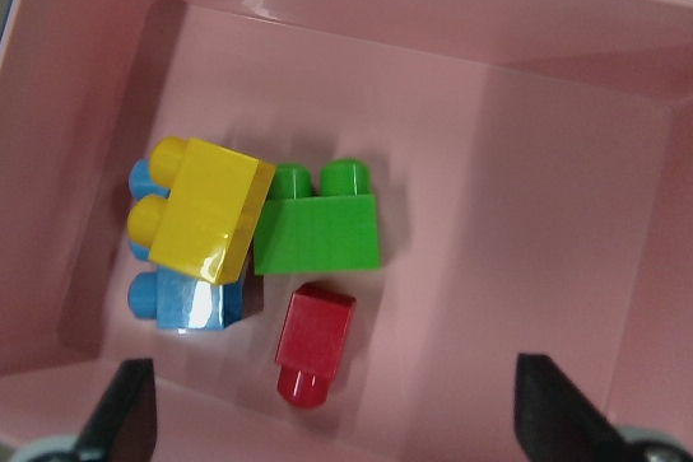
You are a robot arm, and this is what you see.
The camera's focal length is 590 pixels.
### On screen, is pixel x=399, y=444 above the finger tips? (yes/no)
No.

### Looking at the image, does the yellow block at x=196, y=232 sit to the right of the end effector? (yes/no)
No.

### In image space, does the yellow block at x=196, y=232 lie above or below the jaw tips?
Above.

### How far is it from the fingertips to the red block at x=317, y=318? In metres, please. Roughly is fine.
0.14

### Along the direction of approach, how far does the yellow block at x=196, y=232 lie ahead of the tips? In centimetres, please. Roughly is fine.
12

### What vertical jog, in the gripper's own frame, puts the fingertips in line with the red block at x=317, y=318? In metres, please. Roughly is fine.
down 0.04

